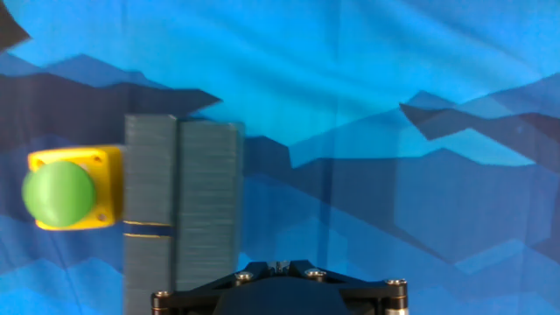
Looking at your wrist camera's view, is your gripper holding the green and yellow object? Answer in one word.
No
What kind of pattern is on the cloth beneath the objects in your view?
blue angular mountain-like shapes
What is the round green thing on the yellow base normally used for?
being pressed as a button
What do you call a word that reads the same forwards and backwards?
a palindrome
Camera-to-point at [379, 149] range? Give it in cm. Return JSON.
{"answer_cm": 41.7}
